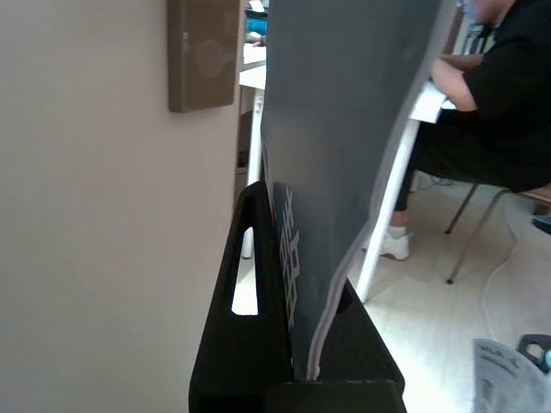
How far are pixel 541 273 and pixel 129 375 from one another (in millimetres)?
1811

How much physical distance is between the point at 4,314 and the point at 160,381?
28.1cm

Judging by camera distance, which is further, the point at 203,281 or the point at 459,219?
the point at 459,219

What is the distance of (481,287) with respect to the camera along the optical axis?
161.5 cm

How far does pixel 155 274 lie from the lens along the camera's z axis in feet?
1.51

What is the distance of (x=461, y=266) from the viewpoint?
1.71 metres

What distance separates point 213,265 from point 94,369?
0.20m

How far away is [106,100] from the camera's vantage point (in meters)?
0.33

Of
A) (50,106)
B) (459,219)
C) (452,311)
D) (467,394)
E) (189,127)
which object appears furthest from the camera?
(459,219)

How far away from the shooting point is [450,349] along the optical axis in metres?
1.32

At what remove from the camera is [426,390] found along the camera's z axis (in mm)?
1173

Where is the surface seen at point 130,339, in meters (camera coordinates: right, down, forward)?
(-0.179, 0.164, 0.466)

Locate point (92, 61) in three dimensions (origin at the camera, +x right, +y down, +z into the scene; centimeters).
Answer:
(-15.0, -11.8, 30.8)

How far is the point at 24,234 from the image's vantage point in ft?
1.03

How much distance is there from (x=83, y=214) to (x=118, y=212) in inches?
1.53

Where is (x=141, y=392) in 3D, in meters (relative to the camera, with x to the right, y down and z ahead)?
(-0.185, 0.257, 0.522)

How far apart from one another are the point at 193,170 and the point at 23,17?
226 mm

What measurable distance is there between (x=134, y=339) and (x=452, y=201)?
2.04m

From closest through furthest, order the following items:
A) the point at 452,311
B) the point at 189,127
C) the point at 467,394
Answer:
the point at 189,127 → the point at 467,394 → the point at 452,311

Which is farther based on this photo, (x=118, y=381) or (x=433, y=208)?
(x=433, y=208)

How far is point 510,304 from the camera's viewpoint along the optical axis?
1.55 metres

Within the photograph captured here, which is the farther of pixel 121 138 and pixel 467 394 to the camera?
pixel 467 394

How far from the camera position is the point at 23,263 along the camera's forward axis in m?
0.32
